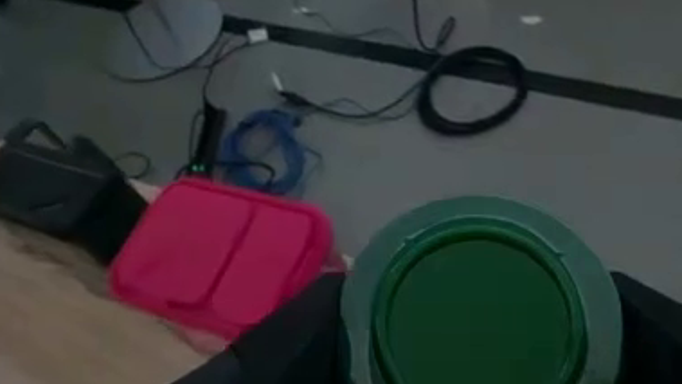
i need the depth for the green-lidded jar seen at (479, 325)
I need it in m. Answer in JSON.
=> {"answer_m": 0.082}
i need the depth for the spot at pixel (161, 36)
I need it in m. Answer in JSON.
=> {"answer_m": 1.959}
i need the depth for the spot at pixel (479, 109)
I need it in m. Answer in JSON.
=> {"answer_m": 1.485}
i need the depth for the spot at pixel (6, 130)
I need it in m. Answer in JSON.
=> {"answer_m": 1.879}
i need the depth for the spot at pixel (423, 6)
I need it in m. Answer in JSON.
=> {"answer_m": 1.771}
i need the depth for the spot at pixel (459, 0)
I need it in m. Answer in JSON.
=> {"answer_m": 1.744}
